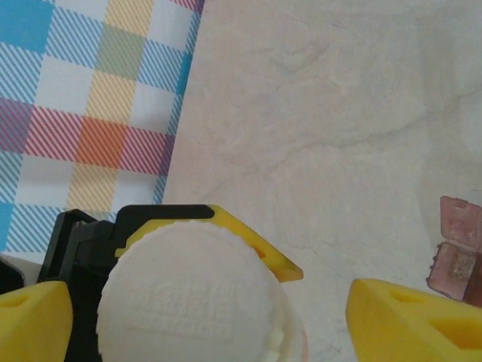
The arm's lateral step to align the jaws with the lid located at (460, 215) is 183 millimetres to the right.
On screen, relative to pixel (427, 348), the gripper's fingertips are higher.
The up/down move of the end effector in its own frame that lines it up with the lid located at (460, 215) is 81 millimetres down.
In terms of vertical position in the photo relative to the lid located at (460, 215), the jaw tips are further down.
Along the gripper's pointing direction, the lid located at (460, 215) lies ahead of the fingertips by 154 millimetres.
